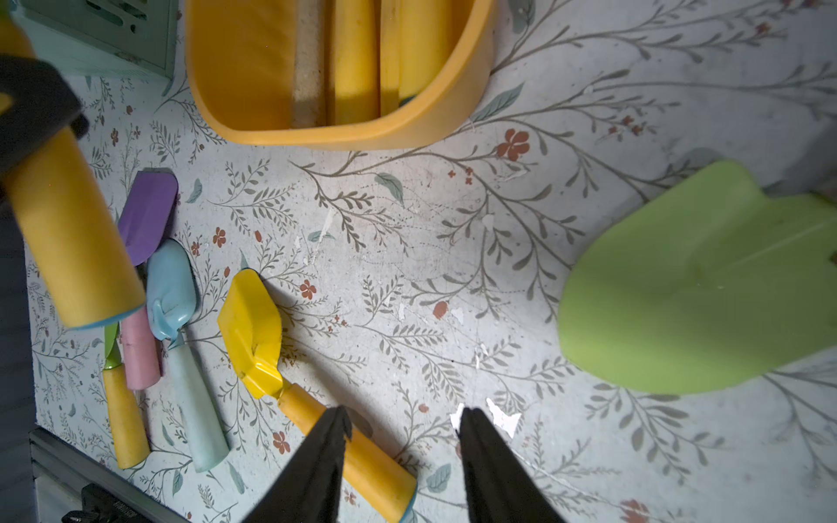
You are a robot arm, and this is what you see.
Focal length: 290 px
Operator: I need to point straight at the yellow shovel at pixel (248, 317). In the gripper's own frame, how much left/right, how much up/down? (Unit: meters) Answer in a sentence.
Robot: It's 0.113 m to the left and 0.041 m down.
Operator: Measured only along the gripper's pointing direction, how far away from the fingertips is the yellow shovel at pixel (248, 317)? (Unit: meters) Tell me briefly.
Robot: 0.106 m or so.
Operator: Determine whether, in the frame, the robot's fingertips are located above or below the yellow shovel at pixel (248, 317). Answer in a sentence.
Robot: The robot's fingertips appear below the yellow shovel at pixel (248, 317) in the frame.
